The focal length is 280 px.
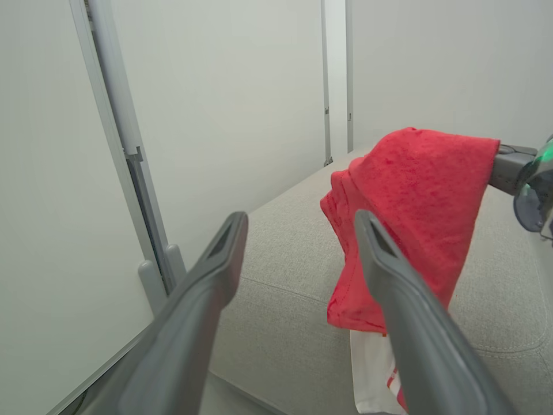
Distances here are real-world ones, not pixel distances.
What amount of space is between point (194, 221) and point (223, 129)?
286 mm

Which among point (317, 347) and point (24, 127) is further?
point (24, 127)

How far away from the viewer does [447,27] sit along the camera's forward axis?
39.71 inches

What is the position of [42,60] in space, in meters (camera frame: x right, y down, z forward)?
(-0.393, -0.248, 0.492)

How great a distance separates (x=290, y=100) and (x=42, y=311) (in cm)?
101.5

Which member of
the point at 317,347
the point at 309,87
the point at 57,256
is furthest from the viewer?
the point at 309,87

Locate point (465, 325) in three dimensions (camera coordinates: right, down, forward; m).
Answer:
(0.209, 0.132, 0.290)

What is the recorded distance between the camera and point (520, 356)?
0.845ft

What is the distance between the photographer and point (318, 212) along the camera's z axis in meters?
0.547

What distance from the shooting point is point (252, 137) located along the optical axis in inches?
39.12

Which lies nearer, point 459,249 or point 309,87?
point 459,249

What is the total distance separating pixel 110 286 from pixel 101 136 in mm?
317

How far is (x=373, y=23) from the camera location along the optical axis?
117.9 centimetres

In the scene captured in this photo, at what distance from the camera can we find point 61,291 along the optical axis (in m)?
0.564

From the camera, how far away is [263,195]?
1.098m

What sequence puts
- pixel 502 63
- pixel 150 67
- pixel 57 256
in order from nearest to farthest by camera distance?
1. pixel 57 256
2. pixel 150 67
3. pixel 502 63

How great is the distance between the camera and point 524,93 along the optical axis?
941mm

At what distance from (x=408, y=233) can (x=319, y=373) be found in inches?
10.57

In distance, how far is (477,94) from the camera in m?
1.036

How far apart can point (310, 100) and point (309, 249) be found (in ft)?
3.424

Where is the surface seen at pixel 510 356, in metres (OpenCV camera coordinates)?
(0.240, 0.154, 0.260)

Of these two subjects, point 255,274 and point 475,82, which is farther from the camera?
point 475,82

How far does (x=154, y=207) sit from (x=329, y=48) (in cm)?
116.7
